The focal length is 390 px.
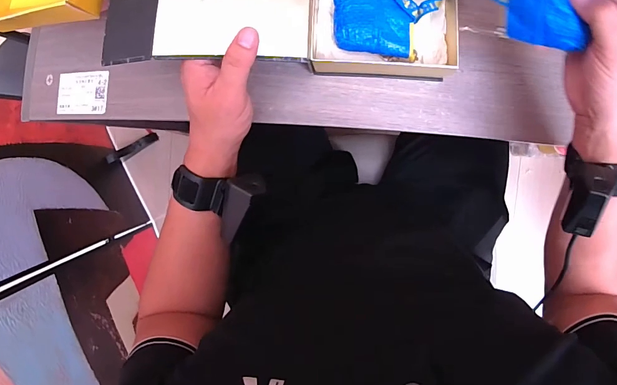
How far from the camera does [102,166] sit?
948 mm

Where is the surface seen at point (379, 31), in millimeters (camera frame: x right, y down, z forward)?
(63, -145, 321)

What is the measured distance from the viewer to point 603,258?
283 millimetres

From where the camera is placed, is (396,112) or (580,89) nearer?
(580,89)

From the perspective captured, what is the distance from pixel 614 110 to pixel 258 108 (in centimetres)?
31.6

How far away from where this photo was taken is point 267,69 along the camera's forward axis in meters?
0.370

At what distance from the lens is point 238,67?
0.279 metres

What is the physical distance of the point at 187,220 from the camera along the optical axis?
1.166 ft

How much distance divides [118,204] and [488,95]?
917mm

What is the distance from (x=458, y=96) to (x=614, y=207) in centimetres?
19.2

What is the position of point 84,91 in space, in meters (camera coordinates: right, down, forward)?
(-0.265, -0.114, 0.383)

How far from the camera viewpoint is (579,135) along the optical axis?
0.255 m

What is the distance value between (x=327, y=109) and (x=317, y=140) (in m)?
0.230

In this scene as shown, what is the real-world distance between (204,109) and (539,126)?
0.329 m

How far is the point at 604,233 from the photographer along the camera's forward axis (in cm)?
27.6

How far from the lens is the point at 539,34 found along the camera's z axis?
0.225 m

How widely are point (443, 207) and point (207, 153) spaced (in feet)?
0.953

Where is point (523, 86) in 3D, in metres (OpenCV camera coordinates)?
(0.224, -0.110, 0.346)

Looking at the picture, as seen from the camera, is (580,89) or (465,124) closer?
(580,89)

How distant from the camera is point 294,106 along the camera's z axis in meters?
0.370
